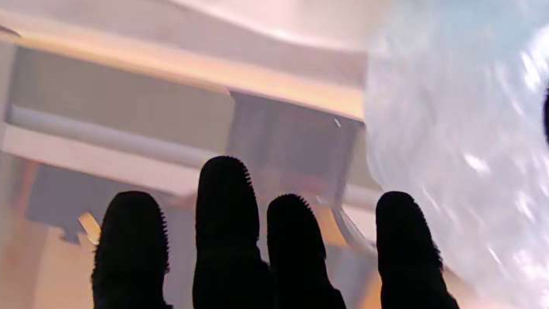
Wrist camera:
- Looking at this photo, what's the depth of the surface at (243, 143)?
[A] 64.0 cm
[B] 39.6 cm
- [B]
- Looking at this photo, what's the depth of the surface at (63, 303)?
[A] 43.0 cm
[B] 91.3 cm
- [A]
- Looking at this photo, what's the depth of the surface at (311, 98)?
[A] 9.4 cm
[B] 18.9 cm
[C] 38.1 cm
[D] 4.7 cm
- [C]
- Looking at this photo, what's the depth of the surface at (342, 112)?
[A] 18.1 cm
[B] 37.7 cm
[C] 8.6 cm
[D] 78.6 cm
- [B]
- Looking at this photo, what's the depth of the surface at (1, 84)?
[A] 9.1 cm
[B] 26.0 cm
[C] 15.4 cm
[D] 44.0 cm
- [D]
